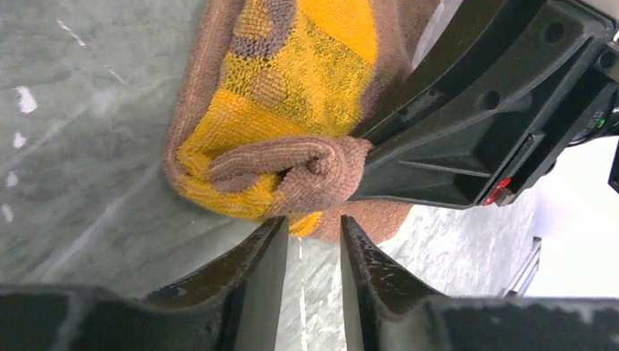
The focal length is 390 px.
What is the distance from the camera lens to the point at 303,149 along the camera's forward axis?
0.135 meters

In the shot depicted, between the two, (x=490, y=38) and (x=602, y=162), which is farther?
(x=602, y=162)

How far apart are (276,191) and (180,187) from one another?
3.2 centimetres

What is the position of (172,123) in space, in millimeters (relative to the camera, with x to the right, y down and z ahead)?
(-47, -18, 135)

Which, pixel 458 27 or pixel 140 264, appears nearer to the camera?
pixel 140 264

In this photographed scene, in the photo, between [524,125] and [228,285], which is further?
[524,125]

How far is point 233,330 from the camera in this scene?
6.8 cm

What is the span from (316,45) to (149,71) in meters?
0.069

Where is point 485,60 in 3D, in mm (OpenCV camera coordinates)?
(79, -52, 169)

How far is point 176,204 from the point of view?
14.3cm

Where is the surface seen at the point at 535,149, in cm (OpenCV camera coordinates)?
(10.9, -1.2, 17.9)

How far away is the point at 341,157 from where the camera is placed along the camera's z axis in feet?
0.478

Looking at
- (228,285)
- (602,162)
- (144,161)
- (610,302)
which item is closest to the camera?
(610,302)

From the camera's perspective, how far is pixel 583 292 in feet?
2.283

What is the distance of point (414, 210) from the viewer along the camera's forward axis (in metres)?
0.290

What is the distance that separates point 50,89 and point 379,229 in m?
0.149

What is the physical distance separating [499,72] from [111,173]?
0.150m

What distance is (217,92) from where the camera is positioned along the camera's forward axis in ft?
0.433

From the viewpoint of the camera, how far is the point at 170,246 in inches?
5.65

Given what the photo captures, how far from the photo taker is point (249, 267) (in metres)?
0.092

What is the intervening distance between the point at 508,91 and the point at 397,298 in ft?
0.383

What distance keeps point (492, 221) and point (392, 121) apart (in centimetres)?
34.4

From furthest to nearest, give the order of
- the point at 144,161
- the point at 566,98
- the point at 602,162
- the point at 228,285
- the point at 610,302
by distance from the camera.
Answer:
the point at 602,162, the point at 566,98, the point at 144,161, the point at 228,285, the point at 610,302
